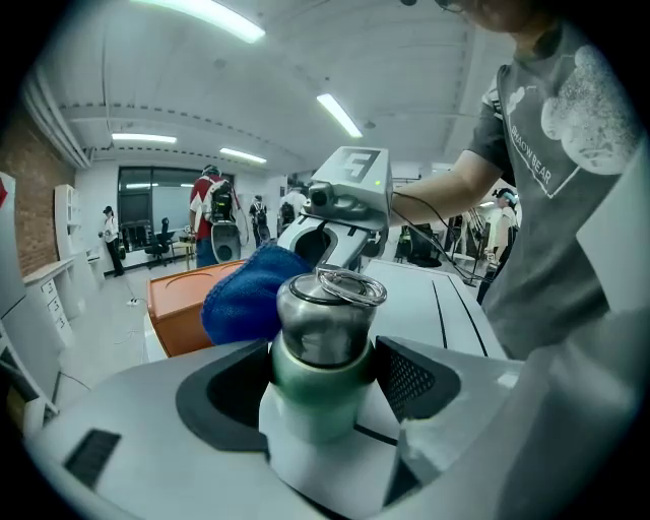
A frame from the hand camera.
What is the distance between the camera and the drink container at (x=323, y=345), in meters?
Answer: It's about 0.062 meters away.
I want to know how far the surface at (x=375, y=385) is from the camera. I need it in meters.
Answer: Around 0.145 meters.
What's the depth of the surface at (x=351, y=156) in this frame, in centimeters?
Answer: It's 15.7 centimeters away.
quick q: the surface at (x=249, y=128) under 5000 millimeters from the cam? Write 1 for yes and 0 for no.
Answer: 1
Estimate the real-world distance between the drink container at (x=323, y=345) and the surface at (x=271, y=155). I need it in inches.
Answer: About 197.3 inches, straight-line.
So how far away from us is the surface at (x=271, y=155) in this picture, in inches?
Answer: Roughly 147.6 inches.
